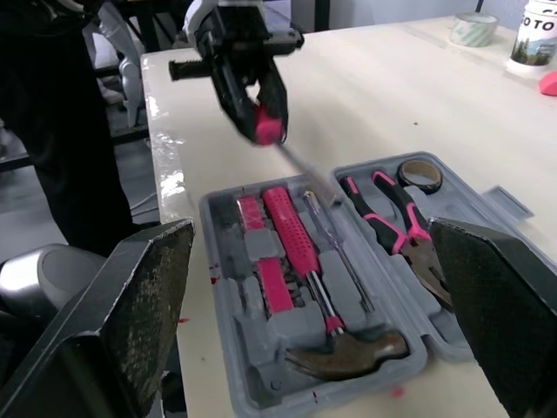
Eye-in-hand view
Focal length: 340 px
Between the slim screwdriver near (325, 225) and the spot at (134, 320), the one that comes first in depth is the spot at (134, 320).
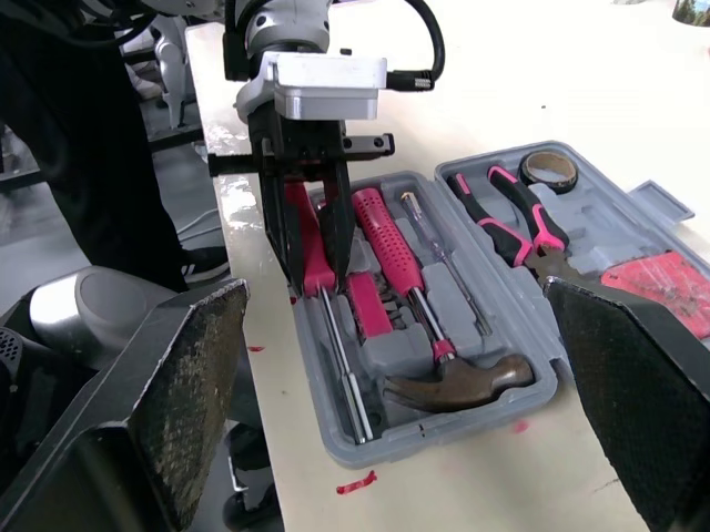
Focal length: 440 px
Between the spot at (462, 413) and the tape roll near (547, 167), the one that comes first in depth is the spot at (462, 413).
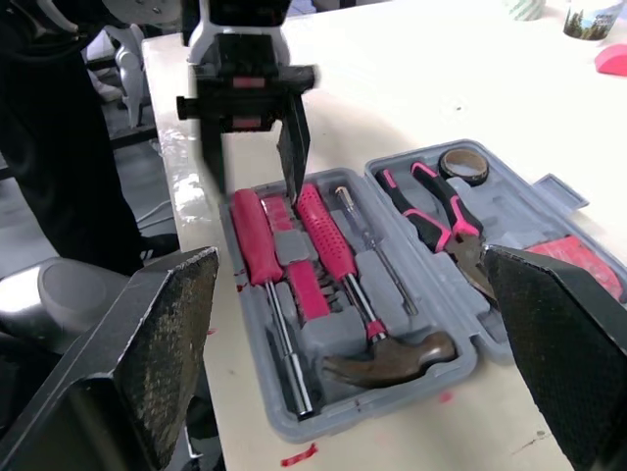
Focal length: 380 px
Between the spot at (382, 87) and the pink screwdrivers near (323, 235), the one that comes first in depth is the pink screwdrivers near (323, 235).
